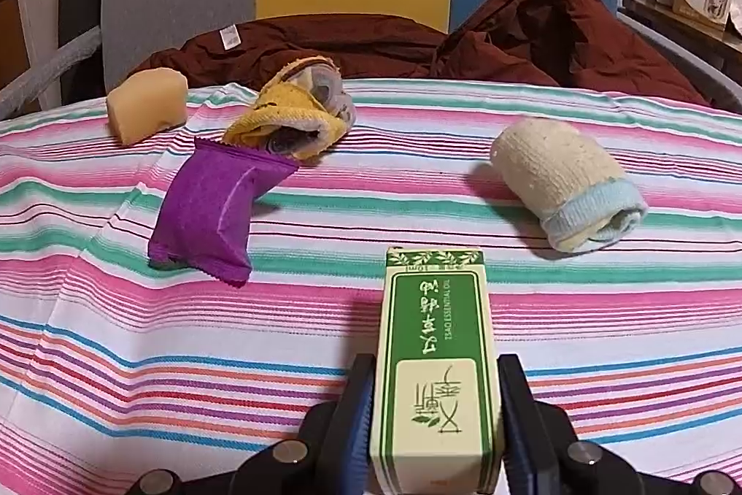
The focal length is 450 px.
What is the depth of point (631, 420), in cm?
14.0
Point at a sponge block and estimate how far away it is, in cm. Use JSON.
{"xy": [147, 104], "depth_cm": 24.6}
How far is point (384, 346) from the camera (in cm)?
11.3
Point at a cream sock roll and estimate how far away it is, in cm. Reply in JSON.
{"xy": [566, 184], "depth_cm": 19.5}
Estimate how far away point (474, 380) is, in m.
0.10
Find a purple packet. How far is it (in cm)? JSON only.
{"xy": [212, 206], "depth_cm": 16.1}
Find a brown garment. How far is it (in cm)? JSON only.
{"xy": [519, 38], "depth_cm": 72.7}
